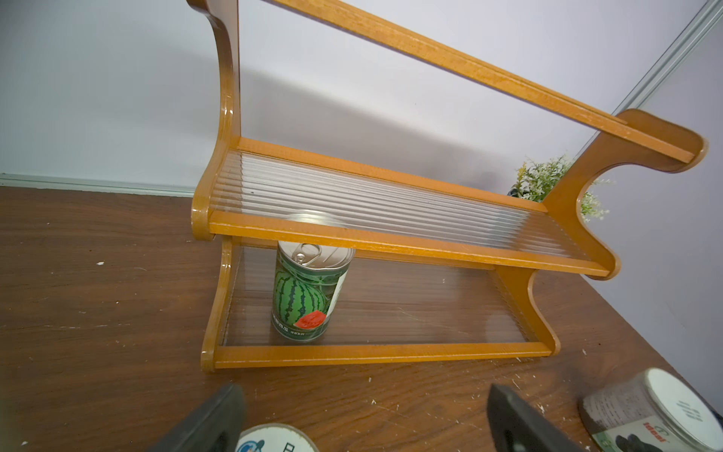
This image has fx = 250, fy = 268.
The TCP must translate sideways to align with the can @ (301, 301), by 2.4 in to the left.
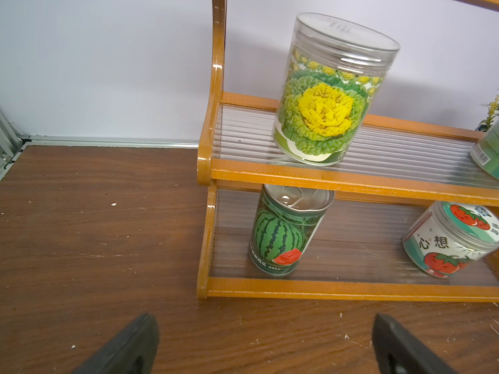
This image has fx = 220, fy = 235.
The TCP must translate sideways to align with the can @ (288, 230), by 1.1 in to the right.
